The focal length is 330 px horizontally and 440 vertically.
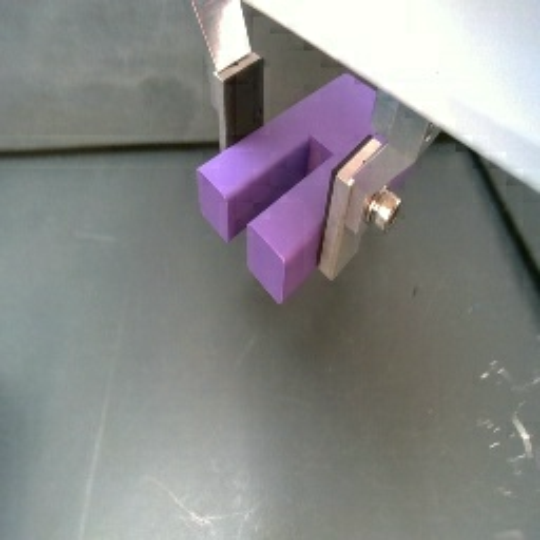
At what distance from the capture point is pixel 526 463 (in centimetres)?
15.4

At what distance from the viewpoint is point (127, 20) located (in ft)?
0.806

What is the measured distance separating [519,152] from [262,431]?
0.136m

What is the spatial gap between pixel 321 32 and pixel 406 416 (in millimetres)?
142

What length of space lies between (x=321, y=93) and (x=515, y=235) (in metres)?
0.154

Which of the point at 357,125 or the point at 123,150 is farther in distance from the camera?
the point at 123,150

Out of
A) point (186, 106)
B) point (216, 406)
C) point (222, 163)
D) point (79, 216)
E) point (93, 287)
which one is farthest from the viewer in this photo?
point (186, 106)

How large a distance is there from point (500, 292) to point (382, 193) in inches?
5.51

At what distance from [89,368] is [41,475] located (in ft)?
0.139

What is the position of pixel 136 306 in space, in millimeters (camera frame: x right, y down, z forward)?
(-76, 16, 198)

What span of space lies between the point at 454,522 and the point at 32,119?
1.104 feet

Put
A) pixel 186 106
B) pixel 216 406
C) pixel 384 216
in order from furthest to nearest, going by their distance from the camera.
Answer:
pixel 186 106 > pixel 216 406 > pixel 384 216

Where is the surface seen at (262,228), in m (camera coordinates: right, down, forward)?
(0.000, -0.013, 0.130)

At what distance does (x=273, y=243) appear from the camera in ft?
0.416

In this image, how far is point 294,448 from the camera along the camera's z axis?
0.159 m

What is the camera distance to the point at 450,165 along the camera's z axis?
25.6cm

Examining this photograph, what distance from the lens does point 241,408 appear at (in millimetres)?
168

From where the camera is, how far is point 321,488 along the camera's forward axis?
150 millimetres

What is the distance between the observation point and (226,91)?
14.3cm

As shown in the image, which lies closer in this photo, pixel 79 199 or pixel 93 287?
pixel 93 287

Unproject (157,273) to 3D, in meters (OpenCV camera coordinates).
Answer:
(-0.068, 0.000, 0.210)

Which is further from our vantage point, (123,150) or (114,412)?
(123,150)

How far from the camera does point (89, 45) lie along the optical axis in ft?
0.815
